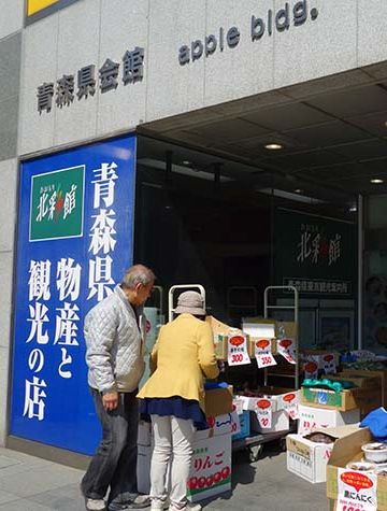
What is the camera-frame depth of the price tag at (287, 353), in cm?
649.2
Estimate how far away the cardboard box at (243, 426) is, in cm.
602.7
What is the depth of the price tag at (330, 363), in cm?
738.3
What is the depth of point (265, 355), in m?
6.172
